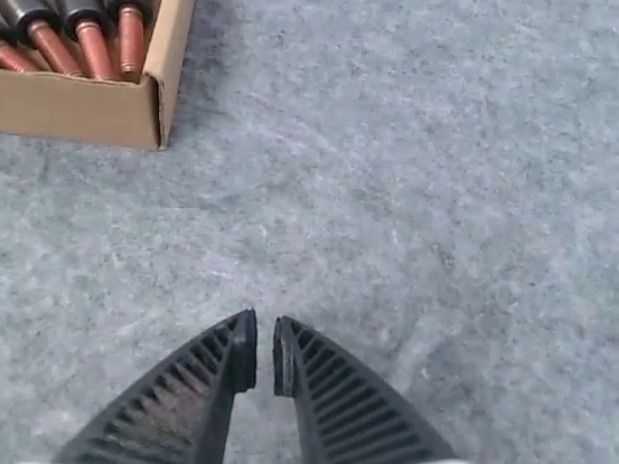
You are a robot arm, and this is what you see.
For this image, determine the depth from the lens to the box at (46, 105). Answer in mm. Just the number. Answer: 162
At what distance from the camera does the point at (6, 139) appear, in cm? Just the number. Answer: 17.7
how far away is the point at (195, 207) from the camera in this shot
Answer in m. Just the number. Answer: 0.176
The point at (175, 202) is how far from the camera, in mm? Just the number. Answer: 176
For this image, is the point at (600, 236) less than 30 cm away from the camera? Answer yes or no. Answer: yes
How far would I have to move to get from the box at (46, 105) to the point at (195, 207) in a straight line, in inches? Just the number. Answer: 2.2
